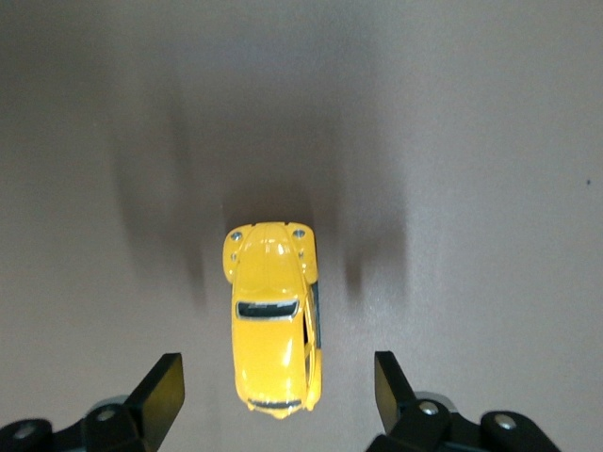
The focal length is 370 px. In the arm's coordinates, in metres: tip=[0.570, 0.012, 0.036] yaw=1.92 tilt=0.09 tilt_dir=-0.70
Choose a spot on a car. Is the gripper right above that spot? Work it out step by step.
Car: at (273, 321)
Where the gripper would land: (279, 360)
Gap right in the image ≈ 0.000 m
Gap up in the image ≈ 0.024 m
Image right, in the arm's axes = (cos(yaw), sin(yaw)) = (cos(1.92), sin(1.92)) = (-0.342, 0.940)
Image up, in the arm's axes = (-sin(yaw), cos(yaw)) = (-0.940, -0.342)
Move = gap right × image right + gap up × image up = 0.000 × (-0.342, 0.940) + 0.024 × (-0.940, -0.342) = (-0.023, -0.008) m
Target = tip + move = (0.570, 0.012) + (-0.023, -0.008) = (0.547, 0.004) m
Distance to move = √((-0.023)² + (-0.008)²) = 0.024 m
Lined up (within 0.02 m)? 0.024 ≥ 0.02, so no
